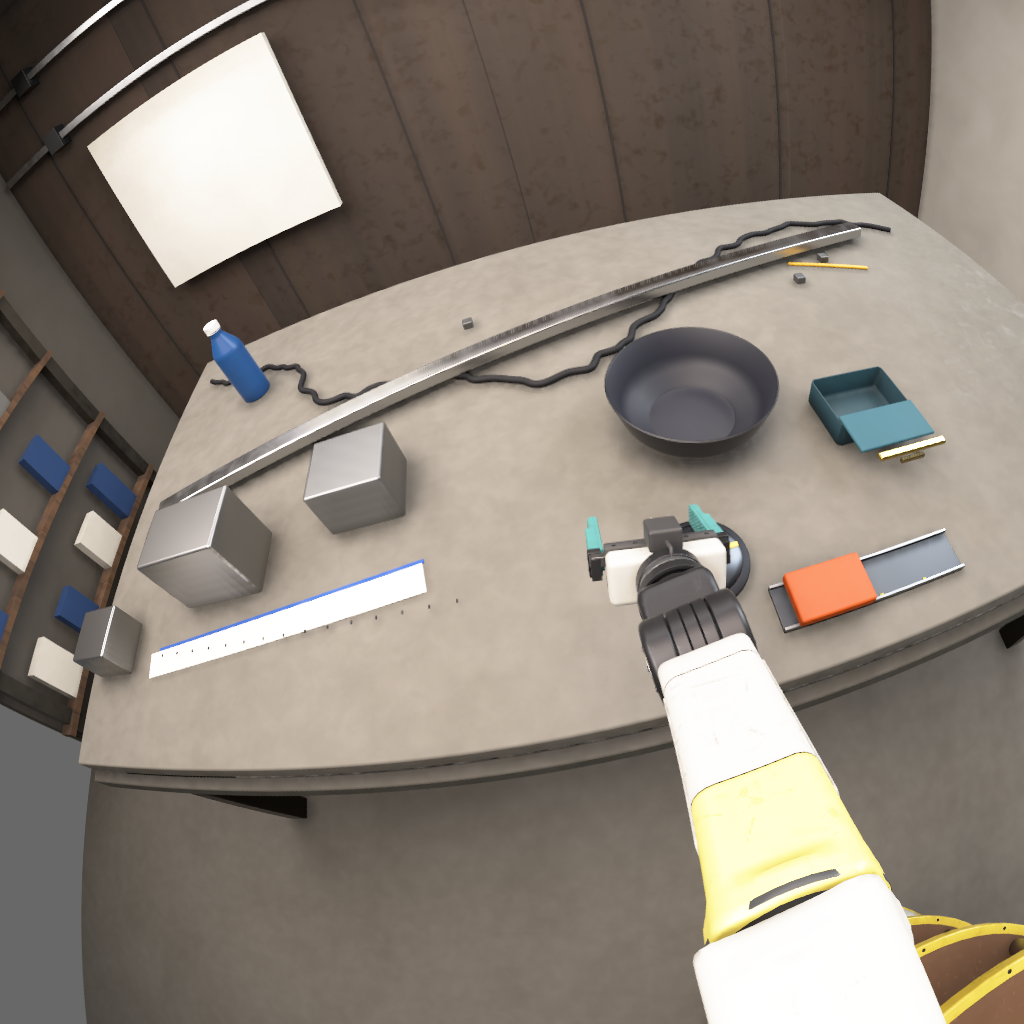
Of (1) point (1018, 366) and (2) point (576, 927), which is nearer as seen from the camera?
(1) point (1018, 366)

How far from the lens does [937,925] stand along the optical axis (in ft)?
1.681

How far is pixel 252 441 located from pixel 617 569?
106.0 centimetres

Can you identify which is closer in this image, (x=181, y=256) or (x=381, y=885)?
(x=381, y=885)

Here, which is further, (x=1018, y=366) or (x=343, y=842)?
(x=343, y=842)

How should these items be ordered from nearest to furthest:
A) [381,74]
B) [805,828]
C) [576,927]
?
[805,828] < [576,927] < [381,74]

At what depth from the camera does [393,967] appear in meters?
1.047

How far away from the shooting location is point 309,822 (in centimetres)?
135.7

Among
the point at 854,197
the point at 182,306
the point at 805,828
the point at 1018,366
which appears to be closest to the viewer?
the point at 805,828

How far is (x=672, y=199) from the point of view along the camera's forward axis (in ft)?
6.245

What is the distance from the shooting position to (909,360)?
833mm

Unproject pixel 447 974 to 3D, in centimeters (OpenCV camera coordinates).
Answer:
(-17.0, 121.6, 101.7)

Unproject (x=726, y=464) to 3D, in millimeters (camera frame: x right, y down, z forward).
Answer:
(347, -77, 809)

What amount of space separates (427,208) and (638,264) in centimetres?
108.1

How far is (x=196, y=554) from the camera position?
30.93 inches

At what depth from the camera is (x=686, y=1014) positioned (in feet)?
2.708

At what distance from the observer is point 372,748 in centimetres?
67.9

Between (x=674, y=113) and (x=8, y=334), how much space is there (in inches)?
110.03

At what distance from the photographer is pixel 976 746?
3.181 ft

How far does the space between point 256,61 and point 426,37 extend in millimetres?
596

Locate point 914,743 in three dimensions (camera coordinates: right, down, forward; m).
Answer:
(1.089, 0.627, 1.052)

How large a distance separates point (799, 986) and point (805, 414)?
2.956 ft

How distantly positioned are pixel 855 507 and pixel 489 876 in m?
1.226
